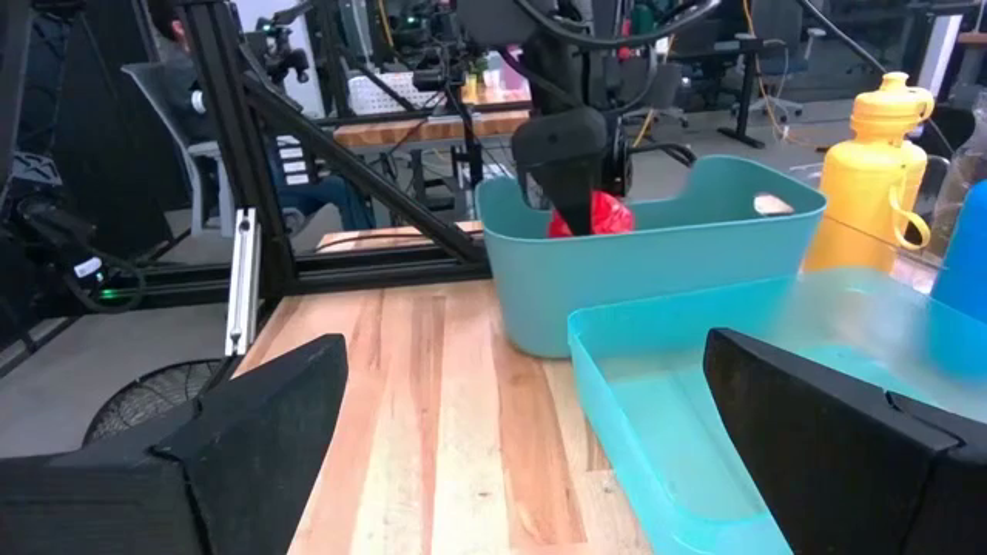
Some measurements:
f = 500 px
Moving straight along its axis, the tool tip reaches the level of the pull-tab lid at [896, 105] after 31 cm.
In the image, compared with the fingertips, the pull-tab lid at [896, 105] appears higher.
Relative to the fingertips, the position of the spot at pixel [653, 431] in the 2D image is lower.
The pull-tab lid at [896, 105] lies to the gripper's right.
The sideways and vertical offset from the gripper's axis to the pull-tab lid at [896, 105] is 31 cm right and 4 cm up.
